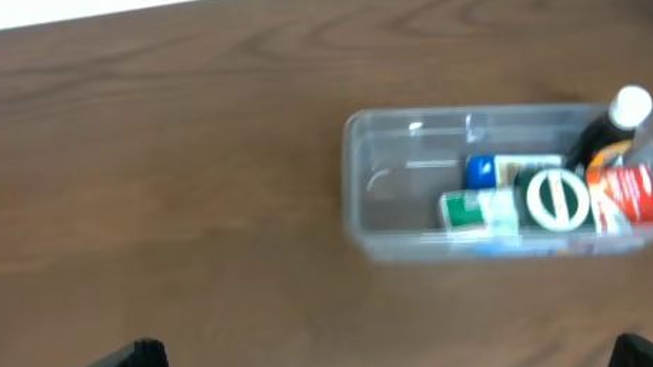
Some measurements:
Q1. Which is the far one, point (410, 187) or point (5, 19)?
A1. Point (5, 19), I'd say.

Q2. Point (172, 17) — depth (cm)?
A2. 66.9 centimetres.

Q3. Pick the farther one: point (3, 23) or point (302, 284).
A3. Point (3, 23), by depth.

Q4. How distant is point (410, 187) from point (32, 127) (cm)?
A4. Somewhere around 46.9 centimetres.

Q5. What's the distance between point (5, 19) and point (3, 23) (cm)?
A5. I get 0.8 centimetres.

